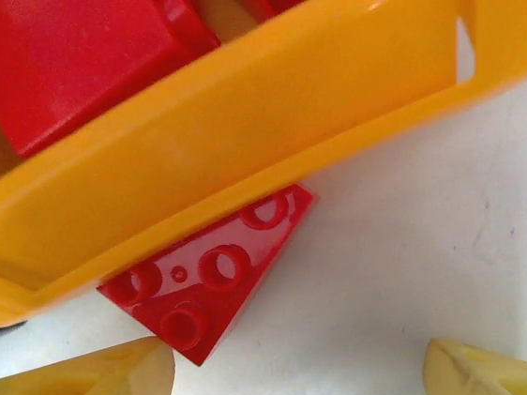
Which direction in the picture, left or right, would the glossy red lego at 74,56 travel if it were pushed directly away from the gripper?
left
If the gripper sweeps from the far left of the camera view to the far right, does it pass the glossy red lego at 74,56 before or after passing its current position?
before
